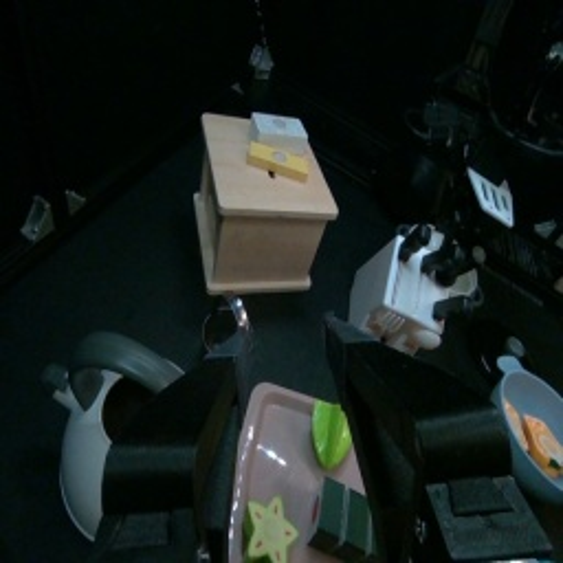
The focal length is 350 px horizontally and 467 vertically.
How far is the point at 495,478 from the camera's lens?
0.070 meters

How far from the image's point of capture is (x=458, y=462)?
0.070 m

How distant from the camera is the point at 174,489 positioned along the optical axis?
0.069 m

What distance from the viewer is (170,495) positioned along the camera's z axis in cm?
6.8

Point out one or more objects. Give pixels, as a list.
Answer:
- wooden box [265, 210]
- knife block [418, 289]
- pink tray [282, 473]
- kettle [100, 429]

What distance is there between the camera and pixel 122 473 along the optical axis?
69 mm

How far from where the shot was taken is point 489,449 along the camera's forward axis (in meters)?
0.070
